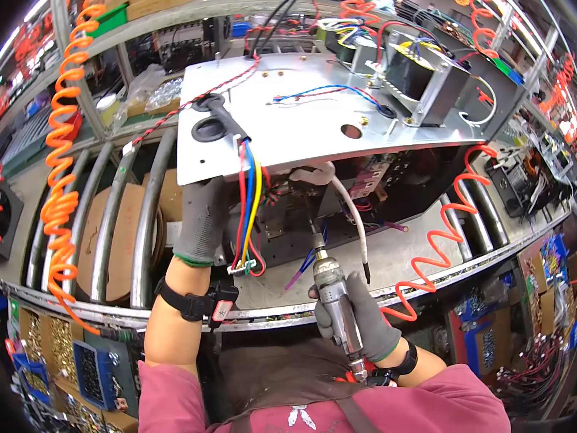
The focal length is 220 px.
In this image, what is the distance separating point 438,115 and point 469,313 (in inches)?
44.14

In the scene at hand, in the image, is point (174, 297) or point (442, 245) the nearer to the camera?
point (174, 297)

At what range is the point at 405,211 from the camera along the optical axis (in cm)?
50.1

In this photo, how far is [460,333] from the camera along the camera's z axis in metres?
0.785

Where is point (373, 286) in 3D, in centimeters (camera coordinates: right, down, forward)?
(17.8, 14.9, 42.9)

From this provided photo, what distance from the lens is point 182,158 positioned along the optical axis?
7.03 inches

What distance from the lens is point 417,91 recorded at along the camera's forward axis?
0.210m

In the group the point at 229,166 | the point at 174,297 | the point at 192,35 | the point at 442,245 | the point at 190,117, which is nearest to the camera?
the point at 229,166

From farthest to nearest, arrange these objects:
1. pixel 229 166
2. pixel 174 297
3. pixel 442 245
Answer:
pixel 442 245, pixel 174 297, pixel 229 166

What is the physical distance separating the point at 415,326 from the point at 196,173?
4.851ft

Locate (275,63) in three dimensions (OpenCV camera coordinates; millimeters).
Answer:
(-24, -250, 301)

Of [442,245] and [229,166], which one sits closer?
[229,166]

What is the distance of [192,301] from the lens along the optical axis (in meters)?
0.235

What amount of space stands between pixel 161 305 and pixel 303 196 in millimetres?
264

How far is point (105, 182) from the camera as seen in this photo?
65.2 cm

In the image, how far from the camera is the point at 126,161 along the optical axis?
0.569 m

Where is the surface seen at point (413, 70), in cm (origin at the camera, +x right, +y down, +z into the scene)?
(15.2, -18.2, 19.7)

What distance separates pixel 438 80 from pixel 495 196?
2.769 feet

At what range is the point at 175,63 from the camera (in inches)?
33.43

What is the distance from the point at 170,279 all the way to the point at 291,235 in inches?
11.13

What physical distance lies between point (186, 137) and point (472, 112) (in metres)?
0.502

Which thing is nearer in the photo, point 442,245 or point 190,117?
point 190,117

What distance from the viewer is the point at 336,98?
0.255 meters
